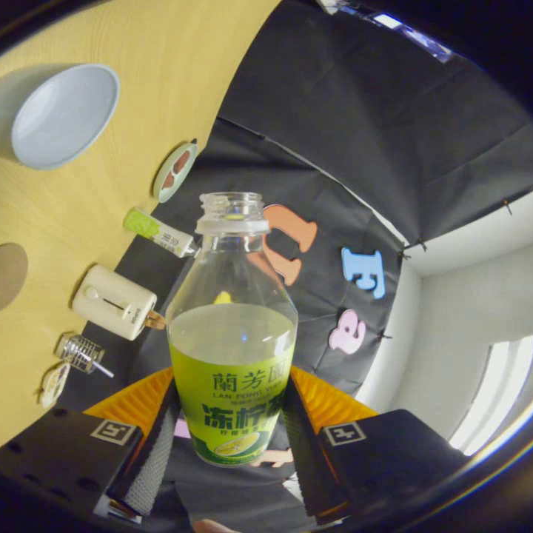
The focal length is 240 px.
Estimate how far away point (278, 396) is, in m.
0.109
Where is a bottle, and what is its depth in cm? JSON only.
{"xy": [229, 313], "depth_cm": 9.9}
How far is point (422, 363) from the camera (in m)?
1.166
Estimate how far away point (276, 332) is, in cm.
9.8
